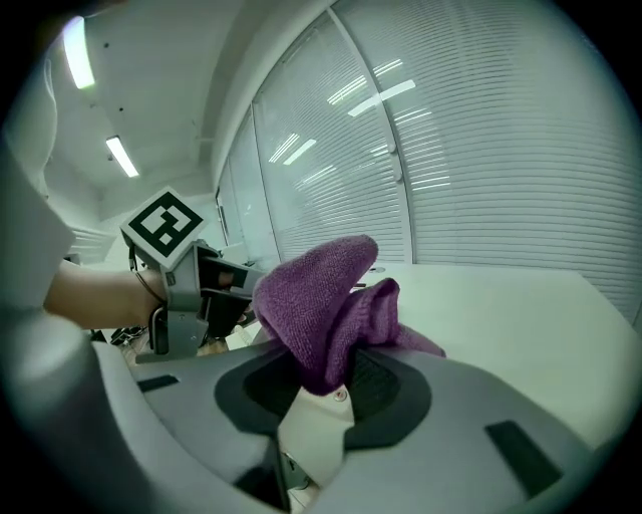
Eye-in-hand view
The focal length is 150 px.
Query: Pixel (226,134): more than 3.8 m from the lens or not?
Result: no
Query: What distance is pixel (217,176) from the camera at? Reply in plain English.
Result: 2.66 m, roughly.
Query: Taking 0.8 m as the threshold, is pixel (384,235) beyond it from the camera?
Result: no
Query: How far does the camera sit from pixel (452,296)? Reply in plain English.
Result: 0.28 m.
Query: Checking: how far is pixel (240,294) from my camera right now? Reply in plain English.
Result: 0.15 m or so.
